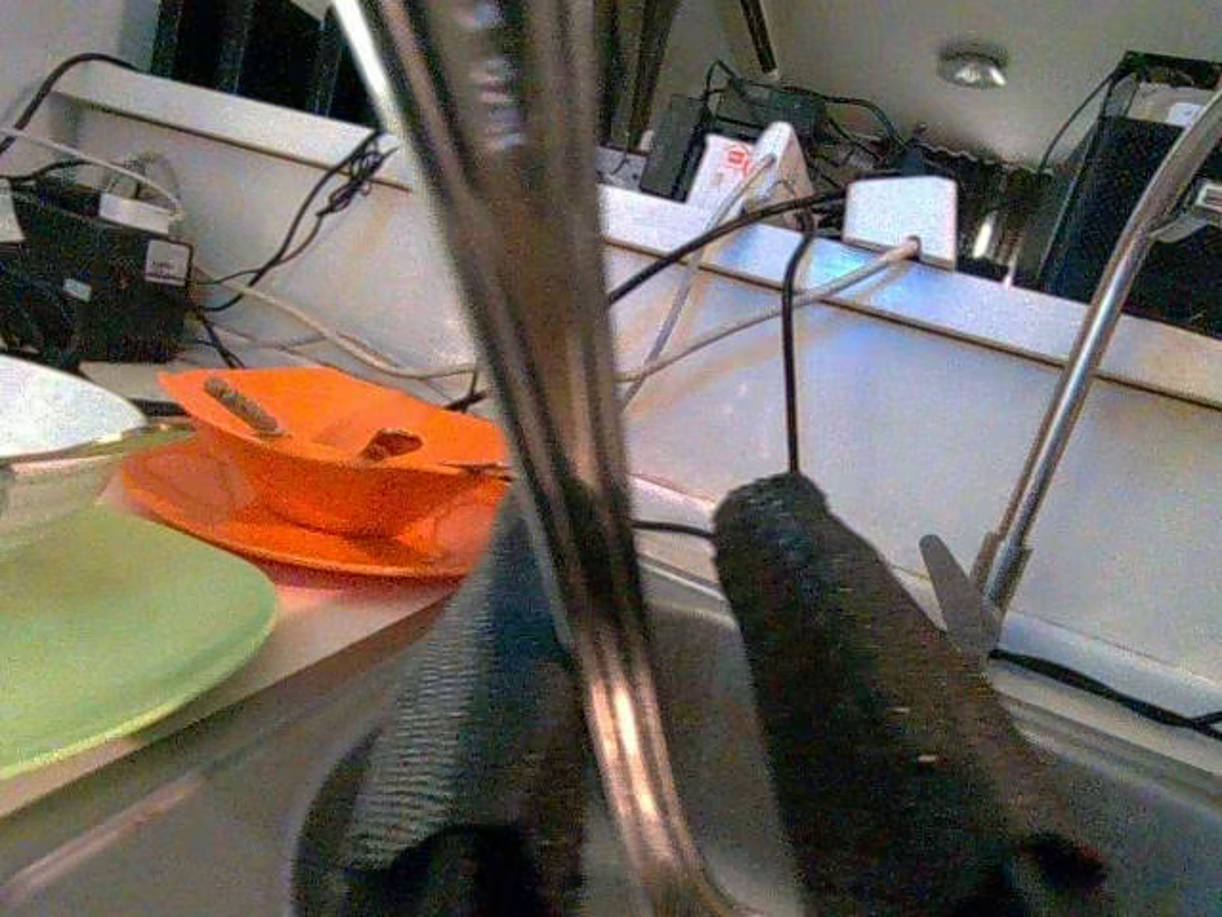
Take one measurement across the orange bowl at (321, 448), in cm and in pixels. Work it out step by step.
Physical size ≈ 14.0 cm
Edge pixels: (176, 400), (458, 494)
Size in pixels = √((458 - 176)² + (494 - 400)²) = 297 px
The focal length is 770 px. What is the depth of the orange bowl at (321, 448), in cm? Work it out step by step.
Depth = focal length × physical size / size in pixels = 770 × 14.0 / 297 = 36.3 cm
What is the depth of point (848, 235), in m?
0.477
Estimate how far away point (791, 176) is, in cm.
52.7
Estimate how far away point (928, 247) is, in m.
0.459
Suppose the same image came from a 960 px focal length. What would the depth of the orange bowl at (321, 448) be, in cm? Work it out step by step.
Depth = focal length × physical size / size in pixels = 960 × 14.0 / 297 = 45.3 cm
